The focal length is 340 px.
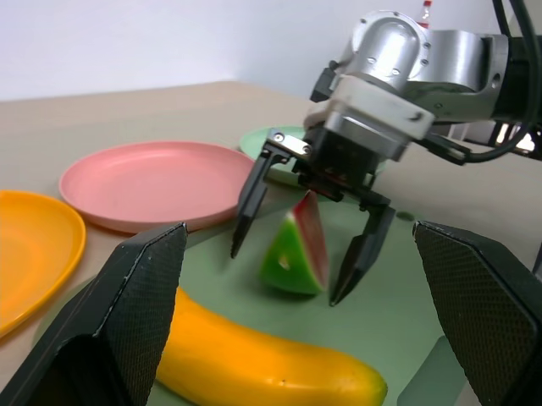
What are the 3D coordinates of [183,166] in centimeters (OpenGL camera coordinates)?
(-10.7, 4.6, -39.9)

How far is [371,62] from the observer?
0.735 feet

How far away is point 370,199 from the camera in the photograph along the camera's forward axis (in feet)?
0.744

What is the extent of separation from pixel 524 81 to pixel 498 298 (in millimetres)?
238

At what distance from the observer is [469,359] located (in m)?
0.074

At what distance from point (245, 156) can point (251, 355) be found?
26.9cm

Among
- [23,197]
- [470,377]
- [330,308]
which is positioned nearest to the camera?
[470,377]

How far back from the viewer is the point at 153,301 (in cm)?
7.6

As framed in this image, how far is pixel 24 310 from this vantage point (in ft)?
0.599

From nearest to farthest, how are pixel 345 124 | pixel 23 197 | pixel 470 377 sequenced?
pixel 470 377
pixel 345 124
pixel 23 197

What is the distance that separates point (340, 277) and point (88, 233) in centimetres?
20.4

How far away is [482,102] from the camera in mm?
239

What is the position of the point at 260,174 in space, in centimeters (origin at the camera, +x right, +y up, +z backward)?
(-0.8, 2.0, -22.8)

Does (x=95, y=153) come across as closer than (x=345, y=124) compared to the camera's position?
No

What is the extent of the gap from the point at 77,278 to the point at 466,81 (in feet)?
0.994

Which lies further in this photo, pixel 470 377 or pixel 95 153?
pixel 95 153

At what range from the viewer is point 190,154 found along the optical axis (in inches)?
16.54

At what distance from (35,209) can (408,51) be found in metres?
0.320

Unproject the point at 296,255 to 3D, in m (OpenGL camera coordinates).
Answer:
(0.015, -0.031, -0.200)

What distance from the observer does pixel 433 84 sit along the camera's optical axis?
0.235 m

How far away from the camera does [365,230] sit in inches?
9.05

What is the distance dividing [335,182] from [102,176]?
0.260 m

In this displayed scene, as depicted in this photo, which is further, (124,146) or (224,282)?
(124,146)
